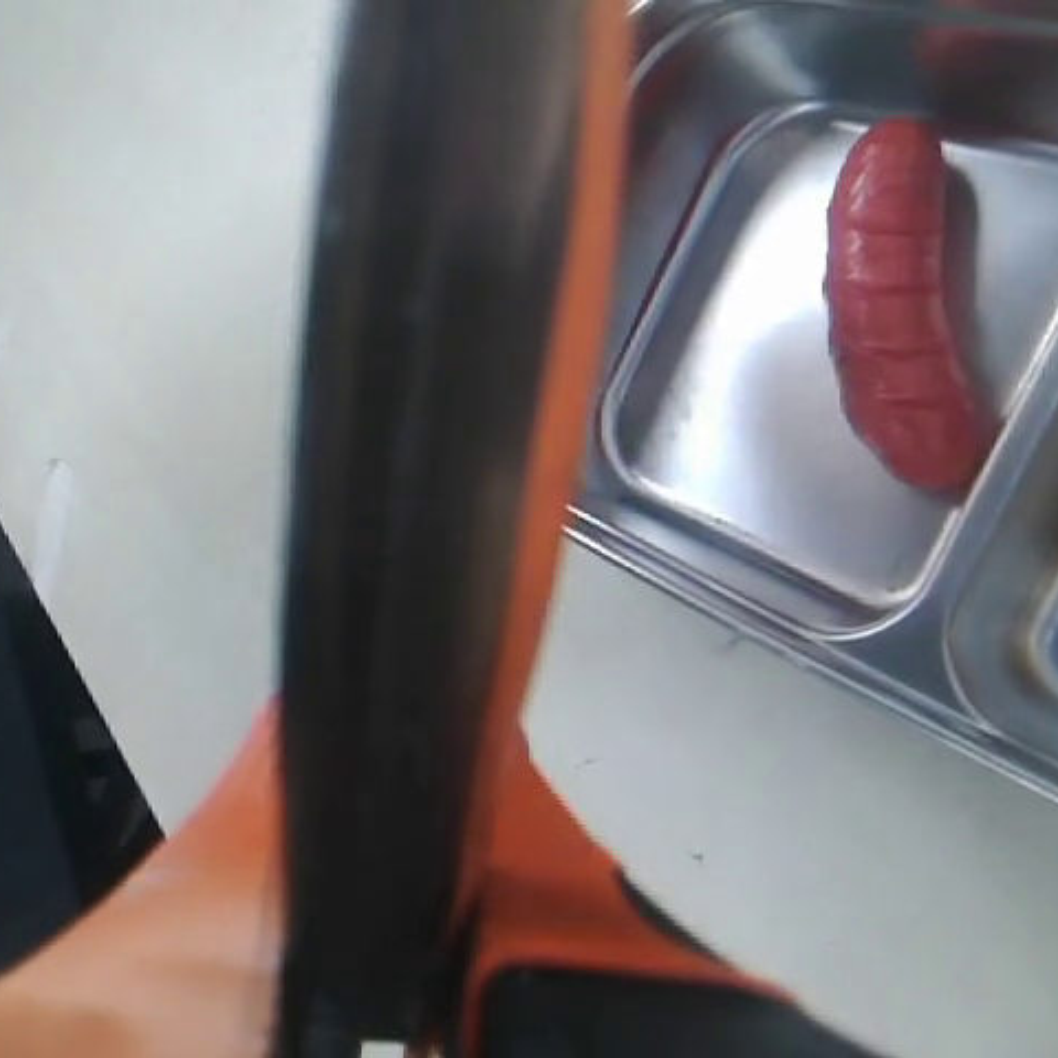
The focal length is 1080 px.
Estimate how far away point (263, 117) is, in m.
0.465
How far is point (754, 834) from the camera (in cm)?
29.3
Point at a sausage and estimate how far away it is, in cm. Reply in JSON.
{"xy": [895, 307], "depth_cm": 27.0}
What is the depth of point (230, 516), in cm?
44.5
